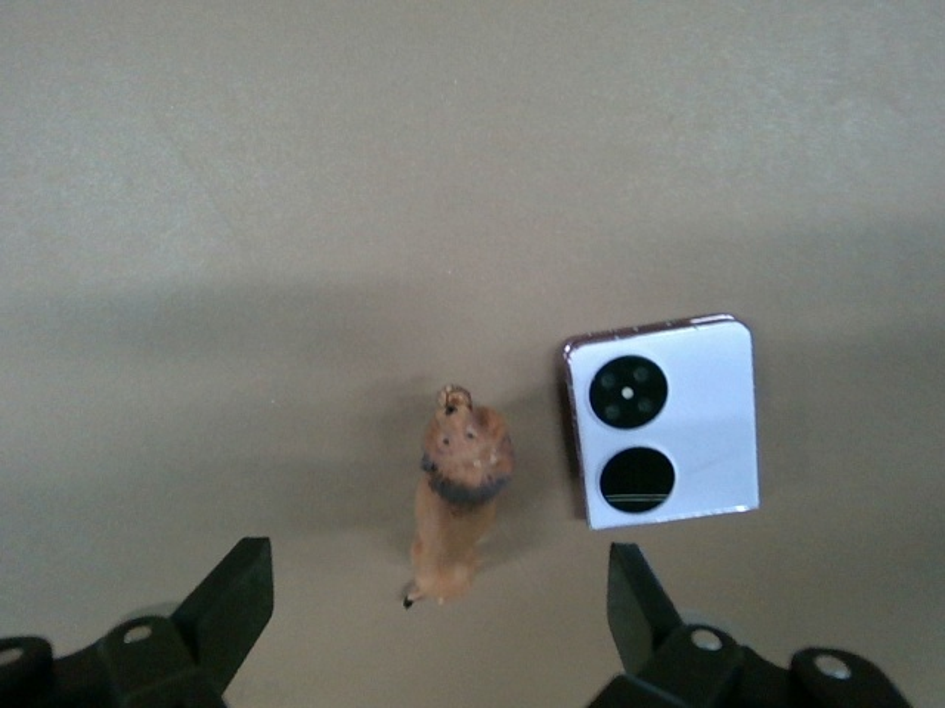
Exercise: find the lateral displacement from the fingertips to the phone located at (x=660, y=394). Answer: right 8.4 cm
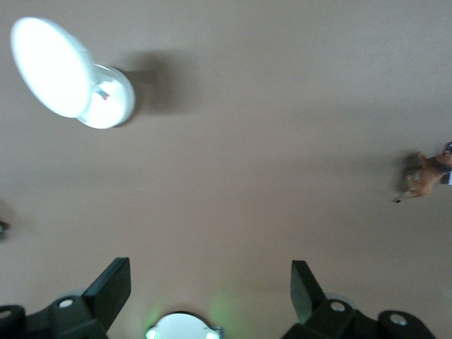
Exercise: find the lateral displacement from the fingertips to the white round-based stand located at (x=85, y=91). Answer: left 16.0 cm
